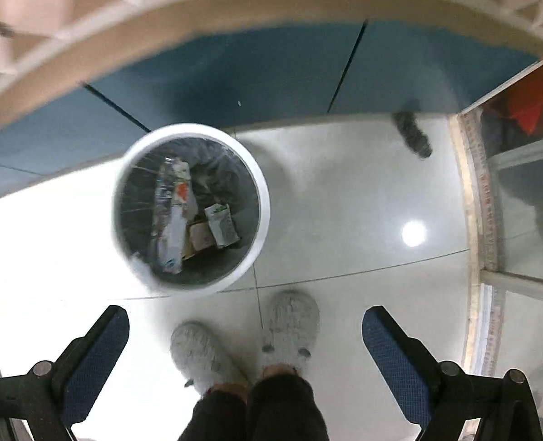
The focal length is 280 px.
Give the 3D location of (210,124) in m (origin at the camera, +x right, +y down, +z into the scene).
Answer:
(-0.114, -0.186, 0.507)

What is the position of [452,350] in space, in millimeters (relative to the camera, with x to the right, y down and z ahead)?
(525, 358, 610)

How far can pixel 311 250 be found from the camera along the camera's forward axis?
611mm

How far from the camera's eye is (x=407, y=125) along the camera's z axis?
601mm

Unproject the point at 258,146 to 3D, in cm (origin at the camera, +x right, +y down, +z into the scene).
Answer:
(-2.7, -16.6, 61.0)

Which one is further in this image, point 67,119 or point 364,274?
point 364,274

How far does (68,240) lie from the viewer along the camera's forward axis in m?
0.61

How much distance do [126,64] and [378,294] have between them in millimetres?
649

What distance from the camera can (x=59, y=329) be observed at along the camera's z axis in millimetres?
610

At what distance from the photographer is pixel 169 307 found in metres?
0.61

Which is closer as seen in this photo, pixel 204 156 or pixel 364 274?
pixel 204 156

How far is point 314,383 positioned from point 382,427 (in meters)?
0.30

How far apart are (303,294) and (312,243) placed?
116 millimetres

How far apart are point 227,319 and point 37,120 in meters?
0.55

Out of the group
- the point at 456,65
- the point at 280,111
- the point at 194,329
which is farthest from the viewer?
the point at 194,329

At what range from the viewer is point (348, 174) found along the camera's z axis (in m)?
0.61

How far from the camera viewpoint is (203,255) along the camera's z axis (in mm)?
527

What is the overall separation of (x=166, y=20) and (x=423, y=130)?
25.72 inches

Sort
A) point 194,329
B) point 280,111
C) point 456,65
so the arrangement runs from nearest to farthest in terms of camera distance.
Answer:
point 456,65, point 280,111, point 194,329

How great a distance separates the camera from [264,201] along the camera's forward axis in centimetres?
34.5

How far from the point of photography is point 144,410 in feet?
1.98

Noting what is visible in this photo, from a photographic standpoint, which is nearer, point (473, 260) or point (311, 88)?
point (311, 88)

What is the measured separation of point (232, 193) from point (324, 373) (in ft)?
1.57
